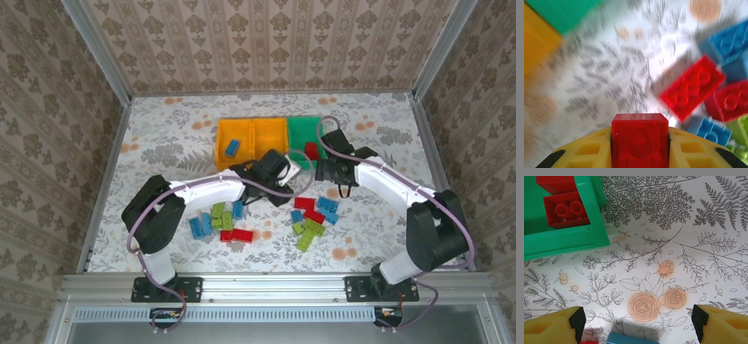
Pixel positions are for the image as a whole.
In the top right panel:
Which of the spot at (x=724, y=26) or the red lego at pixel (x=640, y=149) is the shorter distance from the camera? the red lego at pixel (x=640, y=149)
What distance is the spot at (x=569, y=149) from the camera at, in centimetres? roughly 6.4 cm
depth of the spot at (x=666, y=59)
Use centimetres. roughly 15.6 cm
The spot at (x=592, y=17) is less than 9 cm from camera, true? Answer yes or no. no
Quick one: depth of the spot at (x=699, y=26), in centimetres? roughly 16.3 cm
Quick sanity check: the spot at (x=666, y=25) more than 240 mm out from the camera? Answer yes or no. no
